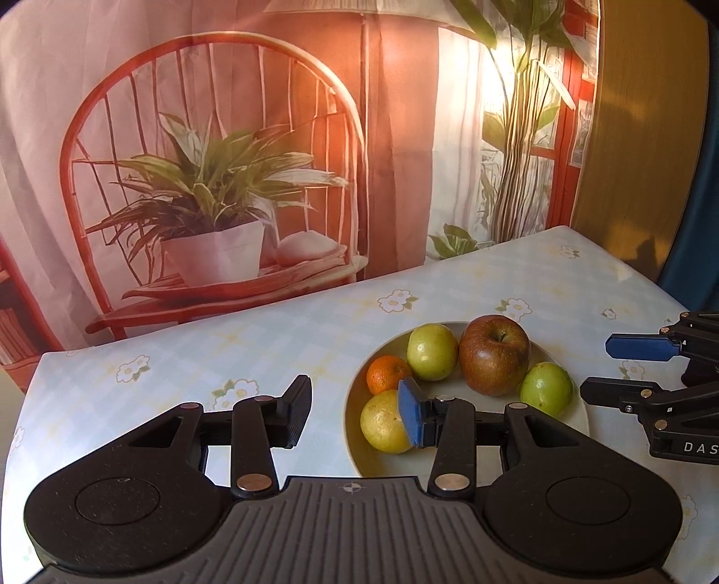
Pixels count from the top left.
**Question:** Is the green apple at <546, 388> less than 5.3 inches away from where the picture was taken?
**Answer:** No.

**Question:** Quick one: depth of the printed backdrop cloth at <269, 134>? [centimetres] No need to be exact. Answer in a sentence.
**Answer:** The distance from the camera to the printed backdrop cloth at <269, 134> is 35 centimetres.

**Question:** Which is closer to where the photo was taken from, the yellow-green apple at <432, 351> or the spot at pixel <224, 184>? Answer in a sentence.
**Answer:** Measured from the camera, the closer of the yellow-green apple at <432, 351> and the spot at pixel <224, 184> is the yellow-green apple at <432, 351>.

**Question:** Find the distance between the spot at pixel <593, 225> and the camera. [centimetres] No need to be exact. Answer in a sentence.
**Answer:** The spot at pixel <593, 225> has a depth from the camera of 62 centimetres.

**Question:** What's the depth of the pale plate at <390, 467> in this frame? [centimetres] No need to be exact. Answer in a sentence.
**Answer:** The pale plate at <390, 467> is at a depth of 22 centimetres.

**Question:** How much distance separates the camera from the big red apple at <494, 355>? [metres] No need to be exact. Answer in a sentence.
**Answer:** The depth of the big red apple at <494, 355> is 0.23 metres.

